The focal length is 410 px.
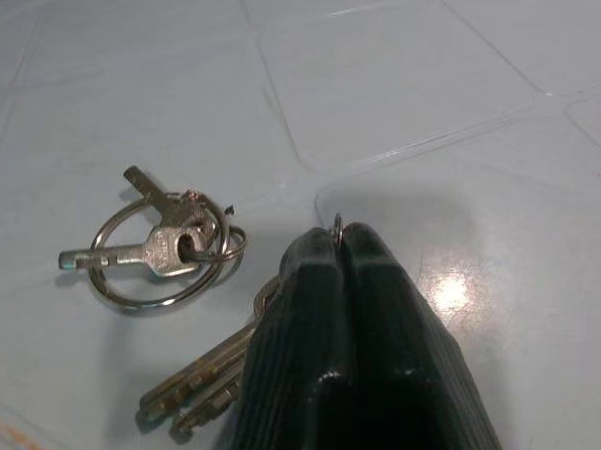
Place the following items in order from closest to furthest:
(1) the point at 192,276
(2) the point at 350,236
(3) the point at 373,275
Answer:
(3) the point at 373,275
(2) the point at 350,236
(1) the point at 192,276

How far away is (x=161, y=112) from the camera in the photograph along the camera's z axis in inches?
6.62

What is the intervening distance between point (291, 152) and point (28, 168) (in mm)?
95

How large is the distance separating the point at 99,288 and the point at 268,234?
50 millimetres

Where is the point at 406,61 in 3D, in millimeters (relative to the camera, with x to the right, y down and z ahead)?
(50, -76, 191)

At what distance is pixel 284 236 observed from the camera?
124mm

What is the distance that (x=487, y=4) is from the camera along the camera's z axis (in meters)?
0.229

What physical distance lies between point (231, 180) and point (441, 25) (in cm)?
15.1

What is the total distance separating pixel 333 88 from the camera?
0.178 metres

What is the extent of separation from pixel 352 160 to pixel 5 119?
14.2 centimetres

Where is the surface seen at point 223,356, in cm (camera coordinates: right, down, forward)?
(-1.9, 3.2, 10.1)

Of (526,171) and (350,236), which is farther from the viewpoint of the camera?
(526,171)

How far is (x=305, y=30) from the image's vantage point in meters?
0.214

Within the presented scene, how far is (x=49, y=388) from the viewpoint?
9.8 cm

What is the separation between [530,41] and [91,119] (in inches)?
8.14

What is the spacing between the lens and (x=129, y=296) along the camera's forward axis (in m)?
0.112

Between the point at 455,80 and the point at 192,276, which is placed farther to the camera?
the point at 455,80

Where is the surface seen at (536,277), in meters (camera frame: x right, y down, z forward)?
(0.065, 0.014, 0.113)

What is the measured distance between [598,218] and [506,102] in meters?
0.065

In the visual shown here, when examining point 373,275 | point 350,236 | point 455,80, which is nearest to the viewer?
point 373,275

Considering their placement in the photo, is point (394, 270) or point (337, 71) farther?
point (337, 71)

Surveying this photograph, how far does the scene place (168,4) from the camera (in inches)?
9.36

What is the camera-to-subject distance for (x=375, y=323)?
0.064 metres
